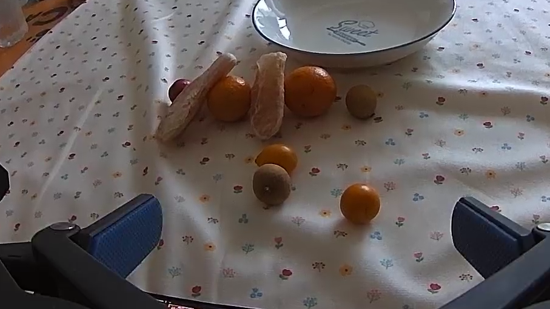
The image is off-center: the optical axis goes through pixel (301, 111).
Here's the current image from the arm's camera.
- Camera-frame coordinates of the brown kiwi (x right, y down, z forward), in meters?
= [0.044, 0.009, 0.355]
